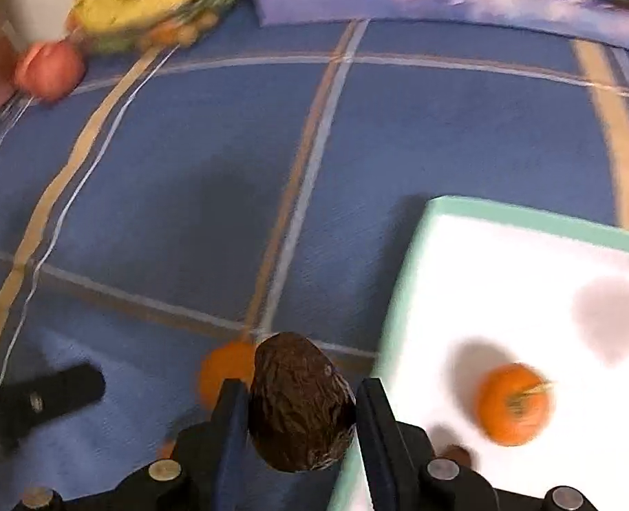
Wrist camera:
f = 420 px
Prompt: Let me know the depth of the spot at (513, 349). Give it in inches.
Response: 7.1 inches

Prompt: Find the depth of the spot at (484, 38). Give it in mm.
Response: 292 millimeters

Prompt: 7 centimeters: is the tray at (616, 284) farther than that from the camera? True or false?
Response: true

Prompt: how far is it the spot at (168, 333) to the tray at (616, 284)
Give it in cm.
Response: 24.9 centimeters

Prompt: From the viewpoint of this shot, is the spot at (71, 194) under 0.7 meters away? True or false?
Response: true

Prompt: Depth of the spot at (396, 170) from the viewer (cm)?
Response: 24.4 centimeters

